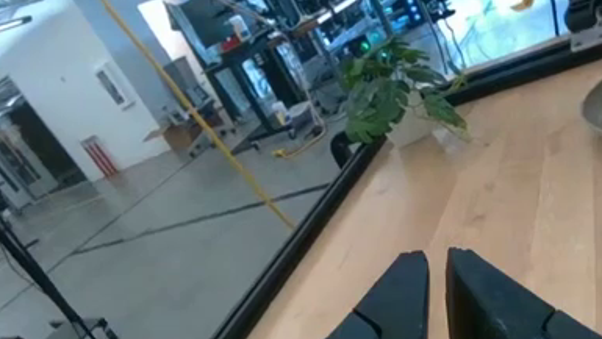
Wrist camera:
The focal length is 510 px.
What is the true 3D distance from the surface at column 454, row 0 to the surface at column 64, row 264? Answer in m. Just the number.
3.926
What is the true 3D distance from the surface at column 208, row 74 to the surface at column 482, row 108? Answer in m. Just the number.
3.811
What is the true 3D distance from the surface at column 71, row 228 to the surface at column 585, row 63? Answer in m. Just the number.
4.895
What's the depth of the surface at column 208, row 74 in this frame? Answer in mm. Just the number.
4280
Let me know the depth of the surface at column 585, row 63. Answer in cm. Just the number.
60.0
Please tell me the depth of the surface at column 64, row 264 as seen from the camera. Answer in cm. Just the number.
425.4
